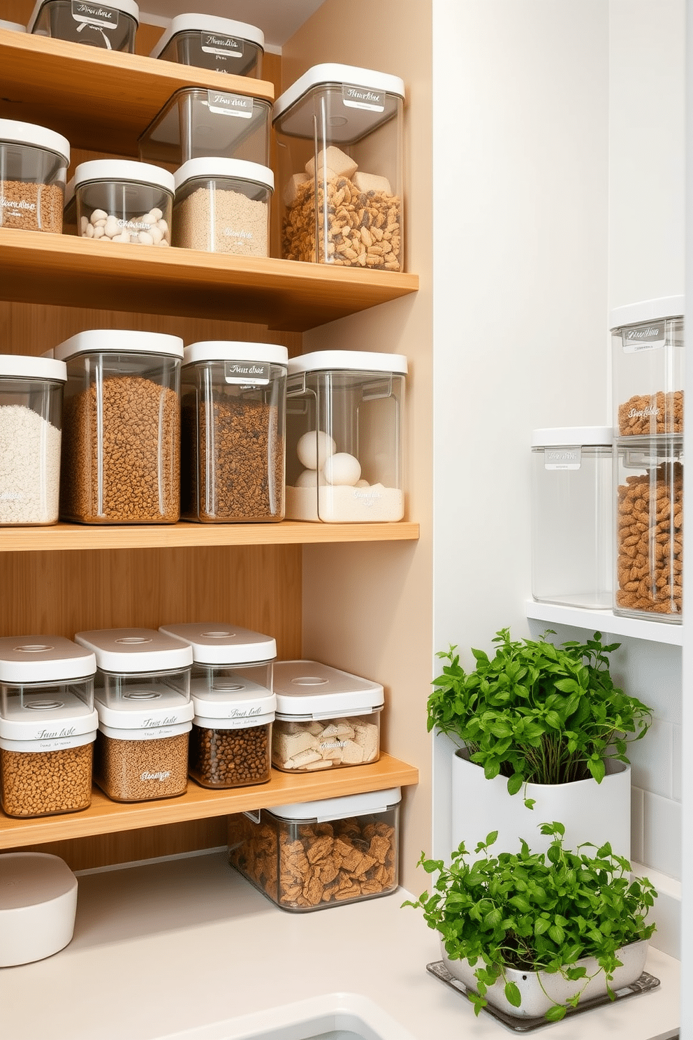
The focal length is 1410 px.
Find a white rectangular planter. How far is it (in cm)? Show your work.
Location: (549, 807)
Edges: (453, 807), (630, 813)
Apparent span = √((630 − 453)² + (813 − 807)²) = 177 px
Actual span ≈ 18.3 cm
Distance = focal length × actual span / apparent span = 1410 × 18.3 / 177 = 145.8 cm
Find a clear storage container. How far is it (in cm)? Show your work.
Location: (341, 166)
Edges: (337, 64), (347, 266)
Apparent span = √((347 − 337)² + (266 − 64)²) = 202 px
Actual span ≈ 22.2 cm
Distance = focal length × actual span / apparent span = 1410 × 22.2 / 202 = 155.0 cm
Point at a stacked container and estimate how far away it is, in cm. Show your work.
Location: (647, 458)
Edges: (650, 300), (650, 618)
Apparent span = 618 − 300 = 318 px
Actual span ≈ 32.0 cm
Distance = focal length × actual span / apparent span = 1410 × 32.0 / 318 = 141.9 cm
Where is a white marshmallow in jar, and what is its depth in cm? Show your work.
Location: (123, 202)
Edges: (75, 187), (170, 215)
Apparent span = √((170 − 75)² + (215 − 187)²) = 99 px
Actual span ≈ 10.2 cm
Distance = focal length × actual span / apparent span = 1410 × 10.2 / 99 = 145.3 cm
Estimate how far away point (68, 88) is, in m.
1.51
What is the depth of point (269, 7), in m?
1.75
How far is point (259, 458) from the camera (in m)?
1.48
